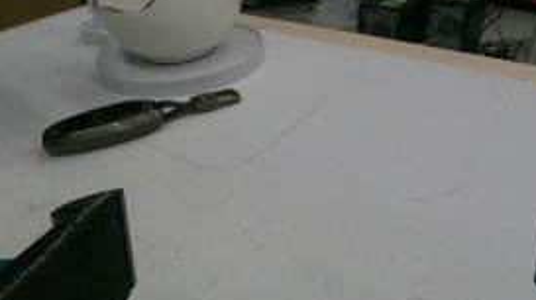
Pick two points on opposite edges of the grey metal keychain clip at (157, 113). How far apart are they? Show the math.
Real size ≈ 15.3 cm
Endpoints: (43, 142), (239, 93)
Size in the image = sqrt((239 - 43)^2 + (142 - 93)^2) = 202 px
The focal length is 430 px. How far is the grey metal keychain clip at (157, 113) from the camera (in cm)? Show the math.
Depth = focal length * real size / size in the image = 430 * 15.3 / 202 = 32.6 cm
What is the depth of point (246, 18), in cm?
55.2
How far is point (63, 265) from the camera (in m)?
0.068
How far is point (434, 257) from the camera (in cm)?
21.4
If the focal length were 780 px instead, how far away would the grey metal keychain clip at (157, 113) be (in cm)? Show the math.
Depth = focal length * real size / size in the image = 780 * 15.3 / 202 = 59.1 cm
